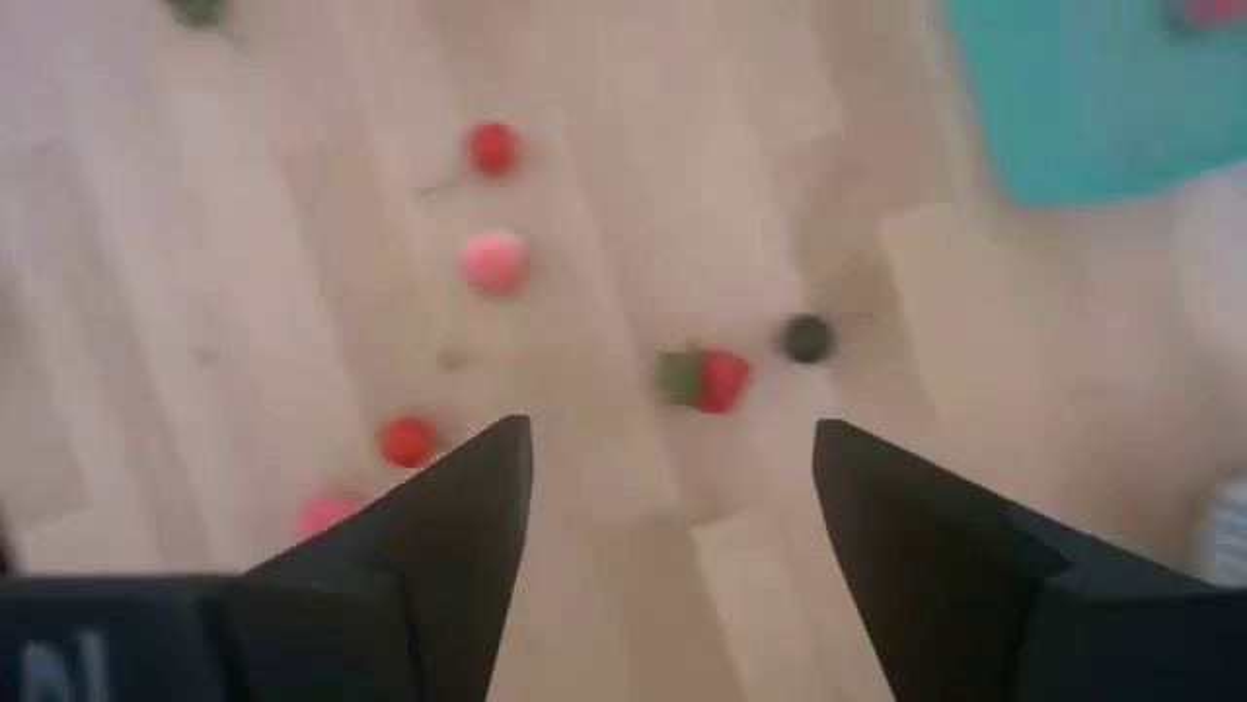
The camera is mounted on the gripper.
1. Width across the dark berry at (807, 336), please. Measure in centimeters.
about 2.7 centimeters
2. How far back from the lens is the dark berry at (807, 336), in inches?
about 12.2 inches
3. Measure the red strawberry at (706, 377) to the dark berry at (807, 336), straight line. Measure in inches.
about 2.2 inches
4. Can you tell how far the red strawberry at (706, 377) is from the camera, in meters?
about 0.302 meters
